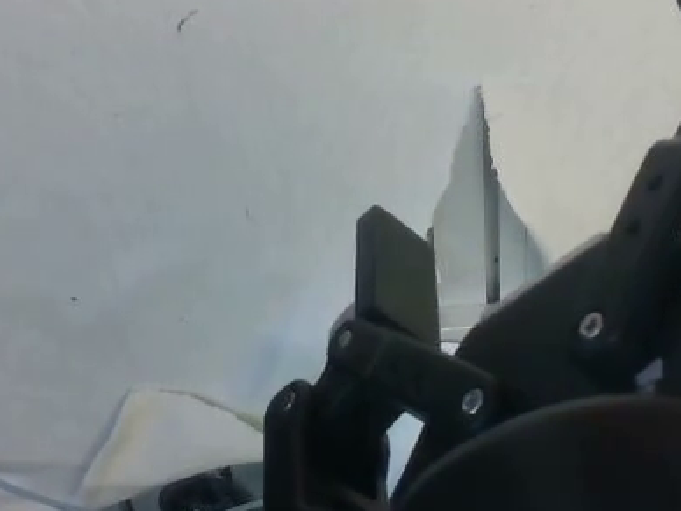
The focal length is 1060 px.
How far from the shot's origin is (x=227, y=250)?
0.65 metres

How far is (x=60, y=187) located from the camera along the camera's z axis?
0.62 meters

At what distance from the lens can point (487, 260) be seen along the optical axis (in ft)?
2.14

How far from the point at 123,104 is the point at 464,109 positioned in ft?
0.60

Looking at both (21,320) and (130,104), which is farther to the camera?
(21,320)

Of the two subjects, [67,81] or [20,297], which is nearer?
[67,81]

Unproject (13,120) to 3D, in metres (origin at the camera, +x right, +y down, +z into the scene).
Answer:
(-0.175, -0.073, 0.590)

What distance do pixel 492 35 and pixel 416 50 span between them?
1.56 inches

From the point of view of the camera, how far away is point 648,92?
0.56m

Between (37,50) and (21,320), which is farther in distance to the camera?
(21,320)

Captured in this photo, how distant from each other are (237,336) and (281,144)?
6.05 inches

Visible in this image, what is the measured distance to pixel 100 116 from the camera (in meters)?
0.59

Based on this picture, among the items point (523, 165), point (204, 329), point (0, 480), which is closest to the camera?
point (523, 165)

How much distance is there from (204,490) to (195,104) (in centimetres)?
32.6

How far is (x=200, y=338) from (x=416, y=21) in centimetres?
26.6

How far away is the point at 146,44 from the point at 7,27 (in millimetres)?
68

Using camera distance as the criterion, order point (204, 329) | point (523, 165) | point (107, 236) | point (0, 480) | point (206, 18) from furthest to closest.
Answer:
point (0, 480), point (204, 329), point (107, 236), point (523, 165), point (206, 18)

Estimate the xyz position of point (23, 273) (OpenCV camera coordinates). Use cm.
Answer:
(-19.1, 1.1, 66.4)

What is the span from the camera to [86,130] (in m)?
0.59

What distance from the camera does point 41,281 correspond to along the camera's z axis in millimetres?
668

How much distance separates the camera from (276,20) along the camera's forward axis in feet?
1.79

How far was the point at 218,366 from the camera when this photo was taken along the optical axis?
71.2cm

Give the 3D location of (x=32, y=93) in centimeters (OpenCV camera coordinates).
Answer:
(-16.2, -8.5, 57.9)
